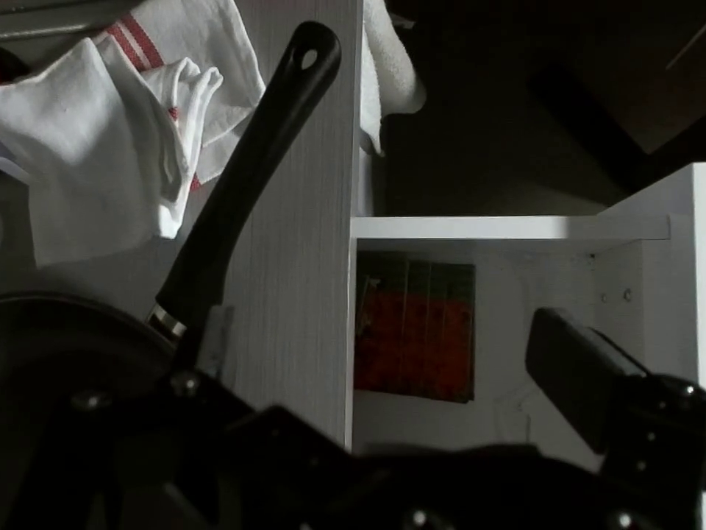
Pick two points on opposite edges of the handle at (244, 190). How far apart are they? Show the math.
Physical span ~ 19.5 cm
Edges: (169, 336), (329, 29)
Span in the image = sqrt((329 - 169)**2 + (336 - 29)**2) = 346 px
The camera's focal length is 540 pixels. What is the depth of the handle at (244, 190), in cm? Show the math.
Depth = focal length * physical span / span in the image = 540 * 19.5 / 346 = 30.4 cm
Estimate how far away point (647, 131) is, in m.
1.12
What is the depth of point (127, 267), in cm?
38.2
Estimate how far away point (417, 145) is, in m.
1.26
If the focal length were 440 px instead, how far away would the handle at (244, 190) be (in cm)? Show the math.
Depth = focal length * physical span / span in the image = 440 * 19.5 / 346 = 24.8 cm
